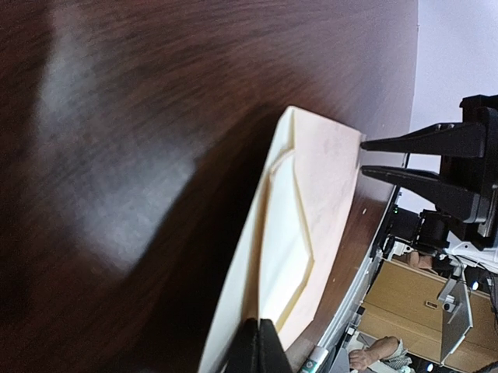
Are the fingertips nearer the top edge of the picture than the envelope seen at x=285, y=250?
no
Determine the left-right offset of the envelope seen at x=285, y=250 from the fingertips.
0.01 m to the right
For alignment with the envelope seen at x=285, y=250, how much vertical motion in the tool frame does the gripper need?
0.02 m up
